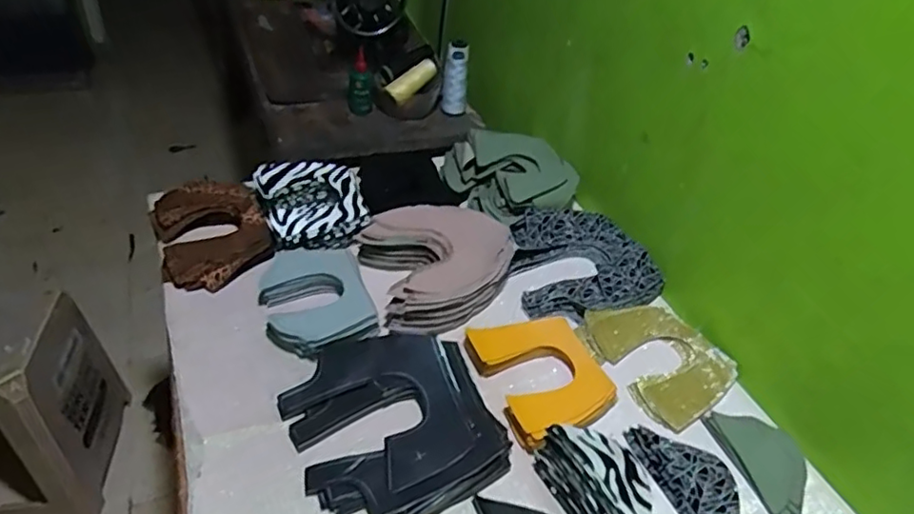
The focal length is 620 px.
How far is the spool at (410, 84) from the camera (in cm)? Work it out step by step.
Edges: (392, 97), (434, 61)
Real size: about 10.2 cm
Apparent size = sqrt((434 - 392)^2 + (97 - 61)^2) = 55 px
Depth = focal length * real size / apparent size = 620 * 10.2 / 55 = 115.0 cm
